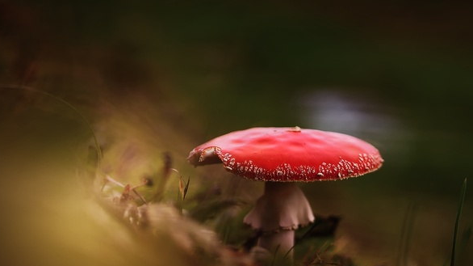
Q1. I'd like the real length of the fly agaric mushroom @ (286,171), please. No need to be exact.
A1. 11 cm

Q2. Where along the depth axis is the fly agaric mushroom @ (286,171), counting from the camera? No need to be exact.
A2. 29 cm

